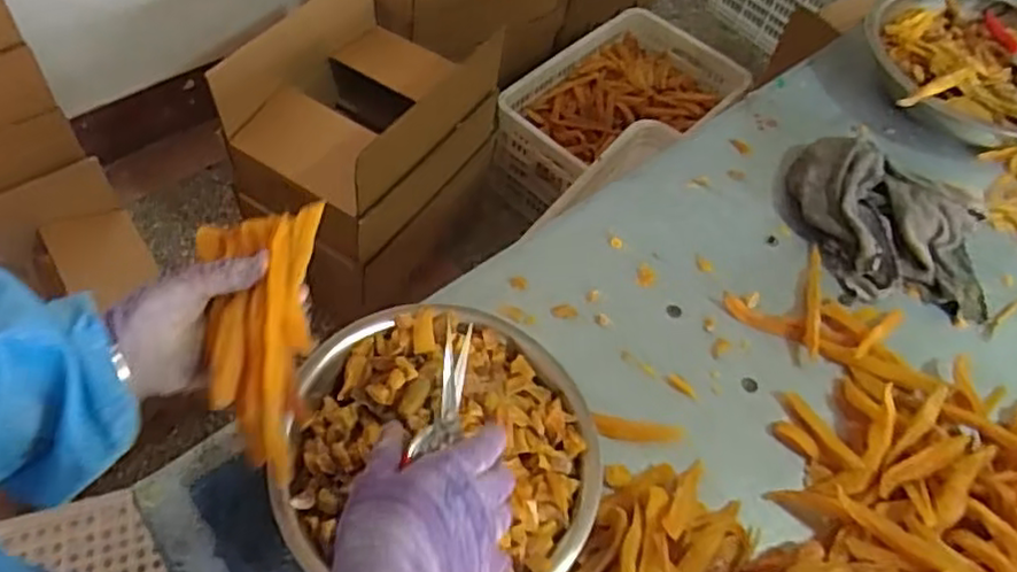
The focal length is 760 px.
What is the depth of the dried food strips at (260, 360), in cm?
53.3
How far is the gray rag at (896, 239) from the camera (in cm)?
83.8
